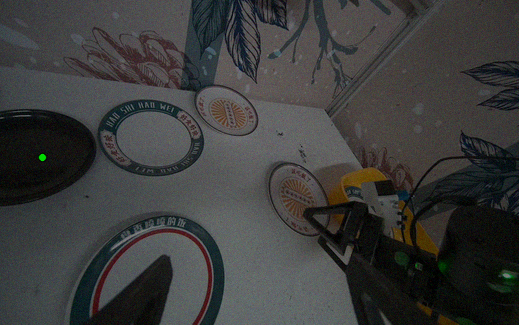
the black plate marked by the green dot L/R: left
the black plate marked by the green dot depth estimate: 26.5 cm
